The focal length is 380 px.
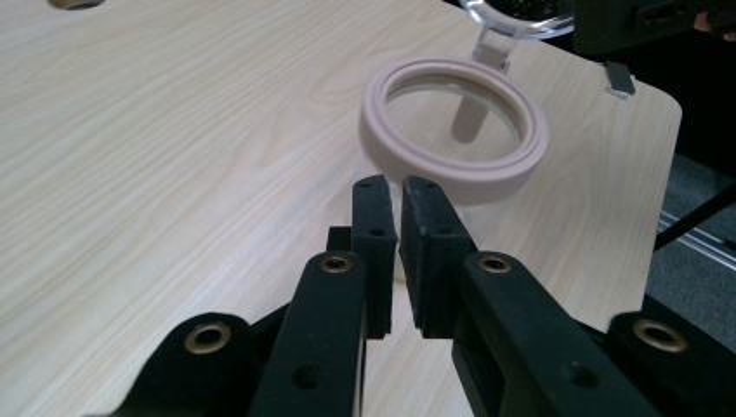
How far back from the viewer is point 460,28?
38.9cm

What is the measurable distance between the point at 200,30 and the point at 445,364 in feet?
1.125

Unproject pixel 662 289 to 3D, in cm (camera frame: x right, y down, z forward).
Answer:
(78.2, 21.4, 99.2)

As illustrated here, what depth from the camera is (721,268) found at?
3.439 feet

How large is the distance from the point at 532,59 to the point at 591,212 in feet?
0.607

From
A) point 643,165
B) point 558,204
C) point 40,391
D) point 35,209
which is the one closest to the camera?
point 40,391

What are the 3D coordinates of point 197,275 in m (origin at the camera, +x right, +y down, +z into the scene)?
(-0.093, 0.036, 0.204)

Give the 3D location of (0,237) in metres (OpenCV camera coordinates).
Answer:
(-0.202, 0.016, 0.206)

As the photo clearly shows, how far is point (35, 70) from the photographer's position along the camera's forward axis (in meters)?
0.288

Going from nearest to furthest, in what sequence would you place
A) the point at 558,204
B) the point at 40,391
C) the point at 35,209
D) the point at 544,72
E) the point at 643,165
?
the point at 40,391, the point at 35,209, the point at 558,204, the point at 643,165, the point at 544,72

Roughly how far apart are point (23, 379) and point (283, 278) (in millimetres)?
121

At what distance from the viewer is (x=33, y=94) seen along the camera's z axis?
272 mm

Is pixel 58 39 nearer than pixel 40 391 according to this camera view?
No

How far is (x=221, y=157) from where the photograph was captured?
255 mm

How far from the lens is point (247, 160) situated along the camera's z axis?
0.839 ft

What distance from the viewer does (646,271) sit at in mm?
238

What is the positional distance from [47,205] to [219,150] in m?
0.103

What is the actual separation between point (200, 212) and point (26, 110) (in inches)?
6.27

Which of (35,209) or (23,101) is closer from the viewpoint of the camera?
(35,209)

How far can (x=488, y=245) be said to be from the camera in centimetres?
23.6

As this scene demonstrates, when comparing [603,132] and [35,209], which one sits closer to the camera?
[35,209]

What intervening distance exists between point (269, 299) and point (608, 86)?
1.187 feet

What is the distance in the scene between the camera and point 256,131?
27.3 centimetres
